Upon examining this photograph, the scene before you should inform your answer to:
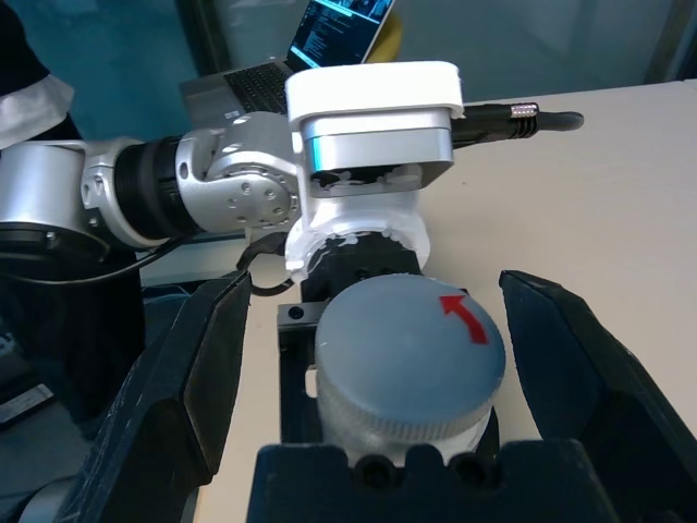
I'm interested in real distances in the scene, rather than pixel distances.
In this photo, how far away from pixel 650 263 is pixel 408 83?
33.4cm

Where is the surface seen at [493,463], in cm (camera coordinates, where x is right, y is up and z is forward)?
(2.1, -2.9, 6.0)

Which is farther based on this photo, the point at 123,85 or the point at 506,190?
the point at 123,85

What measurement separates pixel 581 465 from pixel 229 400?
0.258 ft

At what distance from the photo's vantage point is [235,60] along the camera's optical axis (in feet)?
4.061

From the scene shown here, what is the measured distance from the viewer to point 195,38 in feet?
3.874

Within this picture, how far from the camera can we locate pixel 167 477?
0.268 ft

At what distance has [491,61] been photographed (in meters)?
1.238

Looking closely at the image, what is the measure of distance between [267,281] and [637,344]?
303mm

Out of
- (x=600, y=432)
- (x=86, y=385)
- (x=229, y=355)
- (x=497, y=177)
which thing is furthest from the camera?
(x=86, y=385)

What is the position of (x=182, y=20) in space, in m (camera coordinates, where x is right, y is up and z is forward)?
(-0.432, 0.653, 1.150)

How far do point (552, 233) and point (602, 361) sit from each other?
375 millimetres

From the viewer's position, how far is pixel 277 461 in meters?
0.060

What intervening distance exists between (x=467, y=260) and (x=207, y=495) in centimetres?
28.0

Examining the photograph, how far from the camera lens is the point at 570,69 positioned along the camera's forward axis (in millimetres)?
1276

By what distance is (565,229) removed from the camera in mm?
422

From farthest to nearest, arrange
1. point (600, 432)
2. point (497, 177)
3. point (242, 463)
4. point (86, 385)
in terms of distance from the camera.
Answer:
1. point (86, 385)
2. point (497, 177)
3. point (242, 463)
4. point (600, 432)

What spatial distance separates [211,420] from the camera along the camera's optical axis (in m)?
0.095

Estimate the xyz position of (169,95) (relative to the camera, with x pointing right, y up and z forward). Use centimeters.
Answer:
(-51.5, 49.5, 127.0)

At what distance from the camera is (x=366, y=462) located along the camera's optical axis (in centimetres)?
6.1

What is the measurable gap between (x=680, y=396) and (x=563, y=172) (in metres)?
0.303

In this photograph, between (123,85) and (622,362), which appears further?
(123,85)
